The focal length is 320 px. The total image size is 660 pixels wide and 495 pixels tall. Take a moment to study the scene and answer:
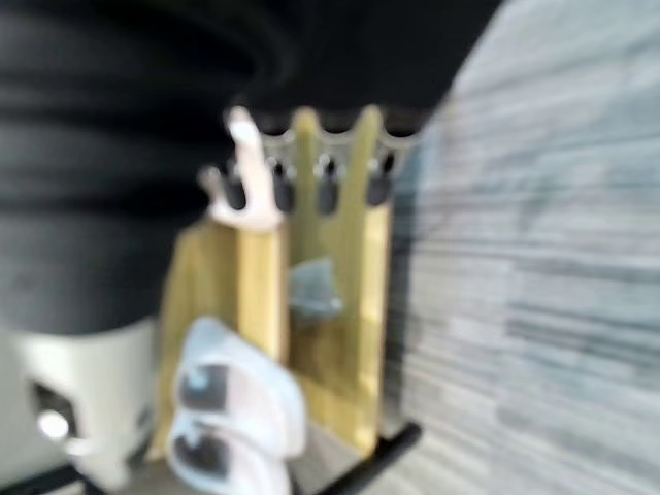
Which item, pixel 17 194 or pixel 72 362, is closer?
pixel 17 194

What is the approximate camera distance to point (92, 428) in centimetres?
14.1

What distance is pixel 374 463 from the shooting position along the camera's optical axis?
480mm

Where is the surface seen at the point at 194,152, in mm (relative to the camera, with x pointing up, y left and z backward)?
(23, 25, -69)

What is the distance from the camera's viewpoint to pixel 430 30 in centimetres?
6.8

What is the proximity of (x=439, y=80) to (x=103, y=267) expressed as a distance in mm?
95

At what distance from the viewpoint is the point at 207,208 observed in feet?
0.28

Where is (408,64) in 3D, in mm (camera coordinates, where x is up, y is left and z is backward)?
(45, -21, -75)

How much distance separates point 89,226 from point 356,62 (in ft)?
0.22

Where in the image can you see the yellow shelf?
(340,310)

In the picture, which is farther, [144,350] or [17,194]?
[144,350]

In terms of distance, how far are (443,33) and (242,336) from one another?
1.222 ft

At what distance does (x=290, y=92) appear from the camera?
0.08 m

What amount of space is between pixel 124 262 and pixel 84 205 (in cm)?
1.9

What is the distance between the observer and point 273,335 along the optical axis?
355 mm

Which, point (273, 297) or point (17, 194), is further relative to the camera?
point (273, 297)

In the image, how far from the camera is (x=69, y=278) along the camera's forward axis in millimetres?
81

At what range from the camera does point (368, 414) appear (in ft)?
1.66
